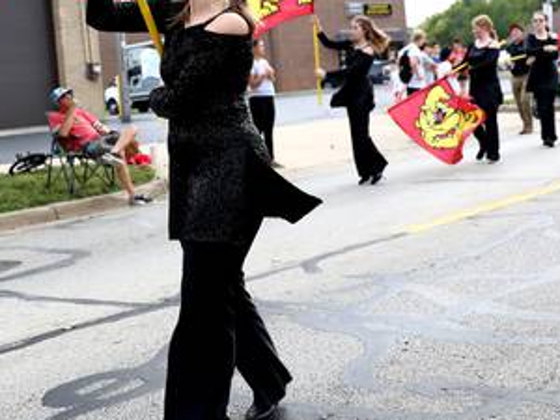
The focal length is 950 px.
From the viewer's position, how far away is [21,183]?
13037 mm

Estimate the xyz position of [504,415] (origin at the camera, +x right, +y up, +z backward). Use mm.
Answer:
(859, -787, -3920)

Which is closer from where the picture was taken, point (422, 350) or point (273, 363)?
point (273, 363)

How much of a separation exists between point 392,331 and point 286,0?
8728mm

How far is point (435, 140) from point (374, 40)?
2274mm

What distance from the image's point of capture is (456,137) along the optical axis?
43.1ft

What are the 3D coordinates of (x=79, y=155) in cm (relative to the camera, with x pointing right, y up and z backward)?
(-267, 72, -1245)

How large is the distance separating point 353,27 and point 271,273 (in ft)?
19.3

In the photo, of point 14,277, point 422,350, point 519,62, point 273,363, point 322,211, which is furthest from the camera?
point 519,62

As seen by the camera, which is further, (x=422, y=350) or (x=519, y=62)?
(x=519, y=62)

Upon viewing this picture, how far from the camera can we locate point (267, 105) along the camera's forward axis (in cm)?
1329

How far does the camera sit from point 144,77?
34.6m

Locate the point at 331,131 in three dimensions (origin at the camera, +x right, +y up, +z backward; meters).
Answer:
(1.19, 1.89, -22.94)

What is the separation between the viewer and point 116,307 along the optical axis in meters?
6.00

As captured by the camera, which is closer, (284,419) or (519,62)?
(284,419)

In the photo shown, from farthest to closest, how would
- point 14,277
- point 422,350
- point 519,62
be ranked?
point 519,62, point 14,277, point 422,350

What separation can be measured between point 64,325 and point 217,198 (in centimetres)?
246

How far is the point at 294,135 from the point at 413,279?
16012 mm

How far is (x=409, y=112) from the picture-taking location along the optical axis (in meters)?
13.1

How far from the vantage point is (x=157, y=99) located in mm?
3458

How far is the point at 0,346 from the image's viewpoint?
17.0ft

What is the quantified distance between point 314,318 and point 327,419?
5.13 feet

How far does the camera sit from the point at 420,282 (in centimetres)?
628
